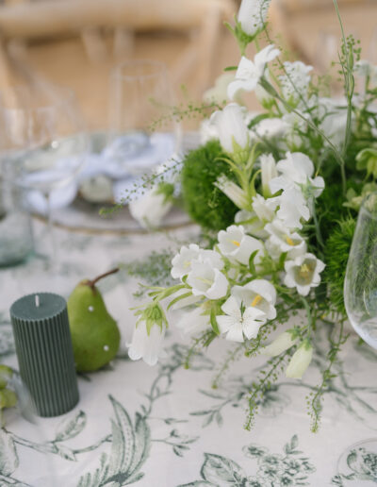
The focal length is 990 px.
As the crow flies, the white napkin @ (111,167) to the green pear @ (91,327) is 37.7 cm.
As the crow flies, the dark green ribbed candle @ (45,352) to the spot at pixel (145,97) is 38.3 cm.
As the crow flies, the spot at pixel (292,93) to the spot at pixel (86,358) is 31.4 cm.
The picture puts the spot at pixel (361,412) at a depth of 89.8 cm.
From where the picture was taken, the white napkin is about 127.2 cm away.
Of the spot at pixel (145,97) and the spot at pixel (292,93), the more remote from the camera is the spot at pixel (145,97).
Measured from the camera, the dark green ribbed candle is 87.8 cm away.
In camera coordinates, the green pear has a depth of 93.9 cm.
